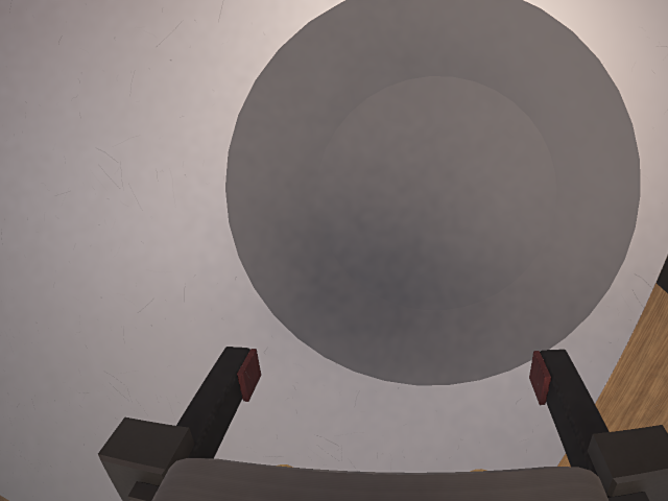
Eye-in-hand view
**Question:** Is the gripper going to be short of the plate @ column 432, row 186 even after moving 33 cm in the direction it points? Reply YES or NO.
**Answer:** NO.

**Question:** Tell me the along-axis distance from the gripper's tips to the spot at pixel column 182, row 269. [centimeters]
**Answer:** 14.5 cm.

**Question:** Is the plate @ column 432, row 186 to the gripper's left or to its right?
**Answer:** Right.

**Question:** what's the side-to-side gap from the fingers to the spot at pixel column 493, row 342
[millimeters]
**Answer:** 63 mm right.

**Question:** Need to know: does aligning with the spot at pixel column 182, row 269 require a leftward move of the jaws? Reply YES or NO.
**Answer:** YES.

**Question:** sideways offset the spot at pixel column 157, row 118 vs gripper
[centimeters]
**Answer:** 15.9 cm left.

